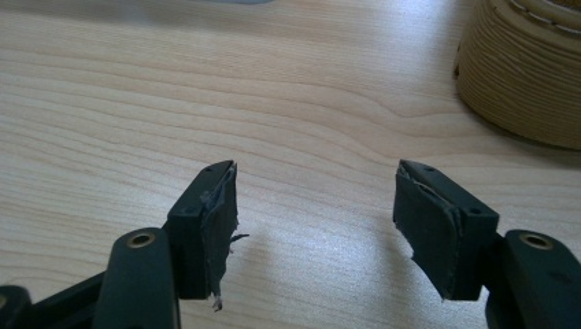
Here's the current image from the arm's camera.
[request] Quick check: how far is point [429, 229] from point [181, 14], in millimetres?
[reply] 216 mm
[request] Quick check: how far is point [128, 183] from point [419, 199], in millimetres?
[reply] 127 mm
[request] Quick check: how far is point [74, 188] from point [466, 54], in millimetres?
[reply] 196 mm
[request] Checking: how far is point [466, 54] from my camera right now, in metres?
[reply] 0.137 m
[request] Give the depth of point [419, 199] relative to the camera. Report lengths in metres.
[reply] 0.080 m
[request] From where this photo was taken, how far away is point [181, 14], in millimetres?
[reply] 212 mm
